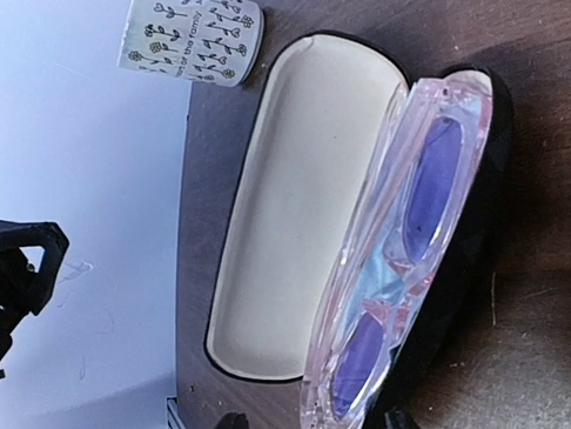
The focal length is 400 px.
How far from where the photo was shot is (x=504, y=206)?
0.399 ft

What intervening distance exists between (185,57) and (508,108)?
0.283 metres

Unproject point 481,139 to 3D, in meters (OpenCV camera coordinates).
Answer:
(0.052, -0.020, 0.095)

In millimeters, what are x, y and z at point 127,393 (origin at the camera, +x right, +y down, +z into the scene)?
(-254, 281, 558)

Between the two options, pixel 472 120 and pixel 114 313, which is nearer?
pixel 472 120

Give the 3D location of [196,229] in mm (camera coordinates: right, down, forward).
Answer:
(-104, 18, 460)

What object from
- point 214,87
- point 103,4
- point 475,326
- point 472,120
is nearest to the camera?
point 472,120

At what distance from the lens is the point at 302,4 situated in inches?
10.71

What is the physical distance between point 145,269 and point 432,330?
0.546 m

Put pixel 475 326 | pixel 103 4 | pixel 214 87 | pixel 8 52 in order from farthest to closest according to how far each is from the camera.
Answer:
1. pixel 103 4
2. pixel 8 52
3. pixel 214 87
4. pixel 475 326

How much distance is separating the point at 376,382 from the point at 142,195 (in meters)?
0.544

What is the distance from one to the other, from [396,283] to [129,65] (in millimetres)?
292

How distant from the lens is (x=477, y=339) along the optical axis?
0.126 meters

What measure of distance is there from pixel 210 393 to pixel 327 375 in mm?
276

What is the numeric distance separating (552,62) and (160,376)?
0.637 metres

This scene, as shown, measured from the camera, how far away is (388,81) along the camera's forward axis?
0.133m

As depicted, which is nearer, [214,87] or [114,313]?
[214,87]

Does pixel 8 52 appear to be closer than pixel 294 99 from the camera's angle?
No

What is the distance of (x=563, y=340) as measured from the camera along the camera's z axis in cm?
9.6

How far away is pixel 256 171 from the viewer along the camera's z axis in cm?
14.3

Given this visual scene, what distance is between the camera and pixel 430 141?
12.2cm

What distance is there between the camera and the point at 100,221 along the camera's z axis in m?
0.562

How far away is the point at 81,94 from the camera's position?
1.831 feet
